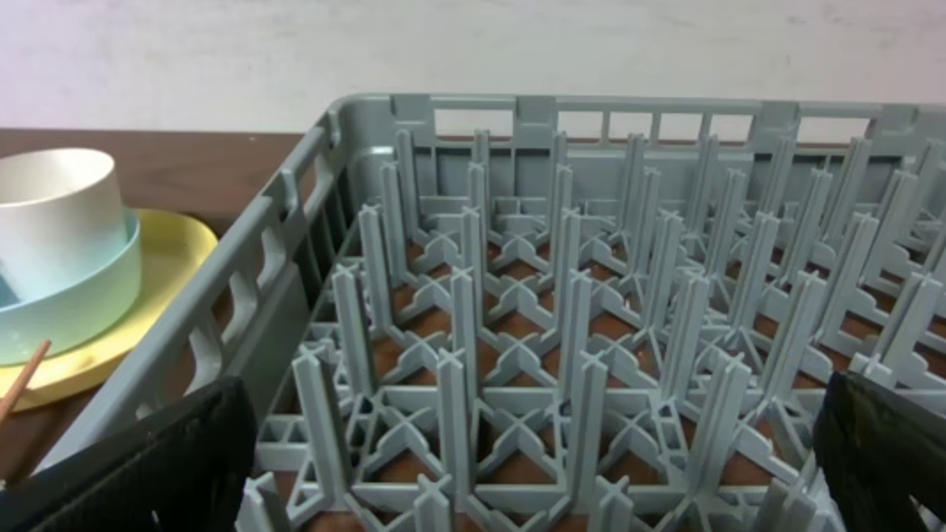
Measured against the claw, the chopstick lies left.
The large grey plastic rack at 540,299 lies roughly 0.28 meters from the fingertips.
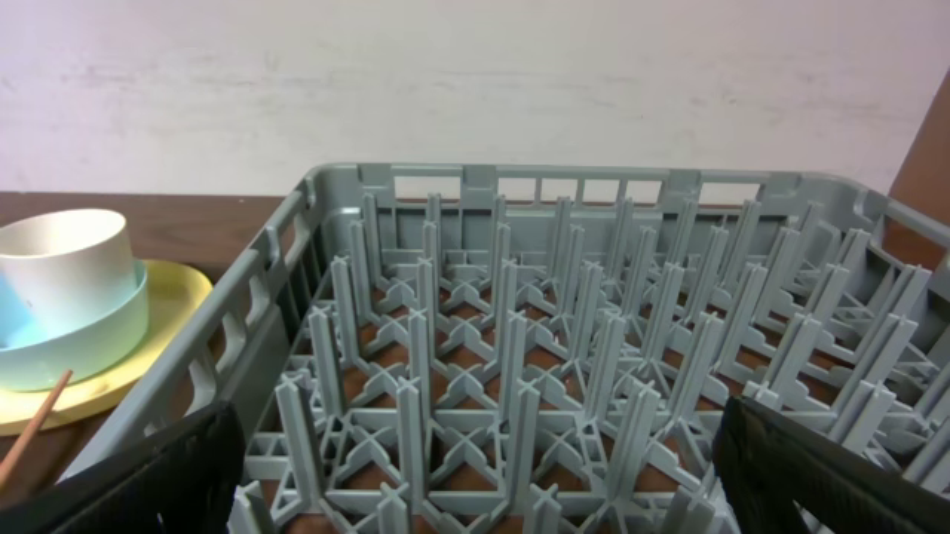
Measured against the claw, the chopstick lies left.
The large grey plastic rack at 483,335 lies roughly 0.28 meters from the fingertips.
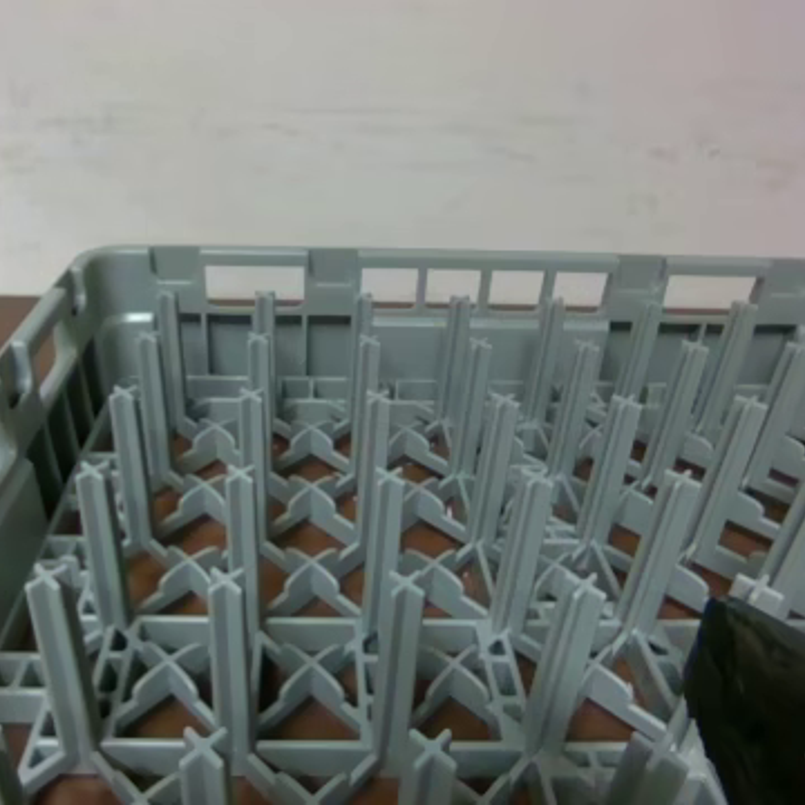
Measured against the claw, the large grey plastic rack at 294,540 lies left.
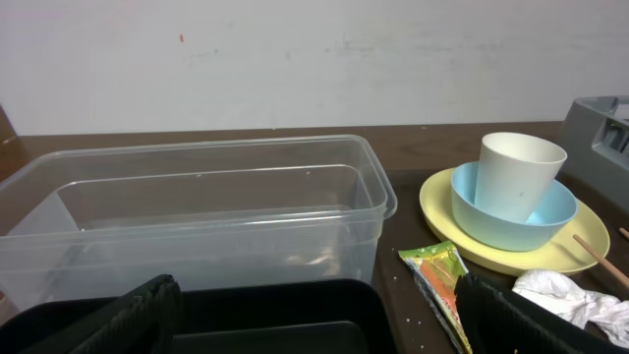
Measured against the claw, the cup at 521,162 lies right.
